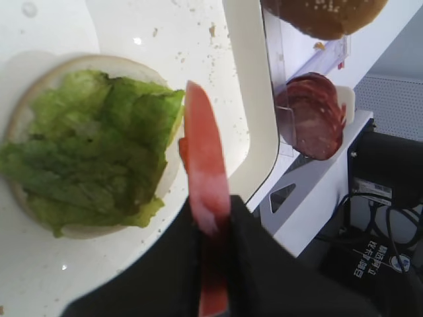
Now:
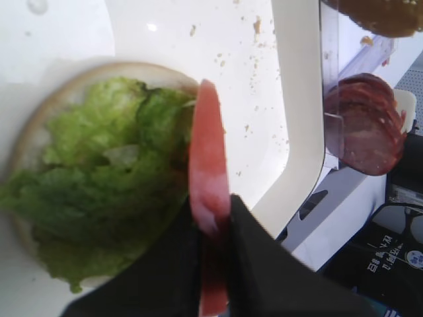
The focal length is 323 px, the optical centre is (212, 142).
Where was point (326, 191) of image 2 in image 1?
[294, 185]
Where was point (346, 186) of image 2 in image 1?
[311, 179]
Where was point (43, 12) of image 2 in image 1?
[34, 15]
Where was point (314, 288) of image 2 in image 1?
on the gripper
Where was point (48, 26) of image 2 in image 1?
[35, 26]
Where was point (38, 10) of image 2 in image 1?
[31, 14]
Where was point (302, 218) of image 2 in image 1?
[274, 211]
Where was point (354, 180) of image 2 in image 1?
[317, 174]
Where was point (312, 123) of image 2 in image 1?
[266, 115]
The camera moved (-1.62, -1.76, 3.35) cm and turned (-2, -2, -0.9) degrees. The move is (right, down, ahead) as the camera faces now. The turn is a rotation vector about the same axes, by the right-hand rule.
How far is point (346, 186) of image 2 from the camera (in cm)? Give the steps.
Same point in image 1: (311, 179)
Lens distortion: small
With the camera's turn undone = (311, 179) rotated by (2, 2, 0.9) degrees = (323, 170)
Parallax in x = 323 - 346 = -23 px
Pixels from centre = 323 - 212 = 111 px
Depth = (focal length * move right - pixels from centre * move ahead) / parallax = (323 * (-1.62) - 111 * 3.35) / (-23) = (-523.26 - 371.85) / (-23) = -895.11 / (-23) = 38.9 cm
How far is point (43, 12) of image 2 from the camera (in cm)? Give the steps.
Same point in image 1: (34, 15)
Lens distortion: small
With the camera's turn undone = (34, 15) rotated by (2, 2, 0.9) degrees = (48, 2)
Parallax in y = 2 - 12 = -10 px
Pixels from centre = 2 - 142 = -140 px
Depth = (focal length * move down - pixels from centre * move ahead) / parallax = (323 * (-1.76) - (-140) * 3.35) / (-10) = (-568.48 - (-469)) / (-10) = -99.48 / (-10) = 9.9 cm
